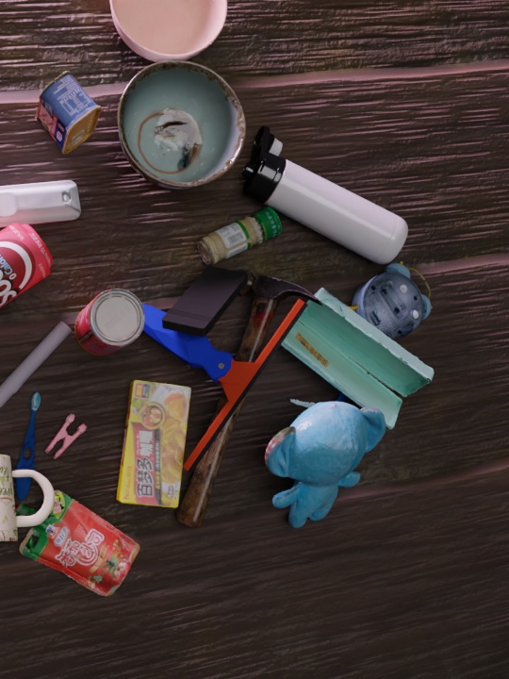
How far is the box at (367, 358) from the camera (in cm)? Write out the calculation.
Opposite edges: (307, 301), (421, 388)
Physical size parallel to the image plane ≈ 18.5 cm
Size in pixels = sqrt((421 - 307)^2 + (388 - 301)^2) = 143 px
Focal length ≈ 860 px
Distance from the camera = focal length * physical size / size in pixels = 860 * 18.5 / 143 = 111.3 cm
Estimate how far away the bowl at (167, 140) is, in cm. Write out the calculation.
Opposite edges: (117, 125), (246, 125)
Physical size parallel to the image plane ≈ 16.1 cm
Size in pixels = 246 - 117 = 129 px
Distance from the camera = focal length * physical size / size in pixels = 860 * 16.1 / 129 = 107.3 cm
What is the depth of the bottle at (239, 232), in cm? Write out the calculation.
Opposite edges: (200, 255), (280, 217)
Physical size parallel to the image plane ≈ 11.5 cm
Size in pixels = sqrt((280 - 200)^2 + (255 - 217)^2) = 89 px
Distance from the camera = focal length * physical size / size in pixels = 860 * 11.5 / 89 = 111.1 cm
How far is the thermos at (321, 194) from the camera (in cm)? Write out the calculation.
Opposite edges: (250, 154), (398, 255)
Physical size parallel to the image plane ≈ 23.8 cm
Size in pixels = sqrt((398 - 250)^2 + (255 - 154)^2) = 179 px
Distance from the camera = focal length * physical size / size in pixels = 860 * 23.8 / 179 = 114.3 cm
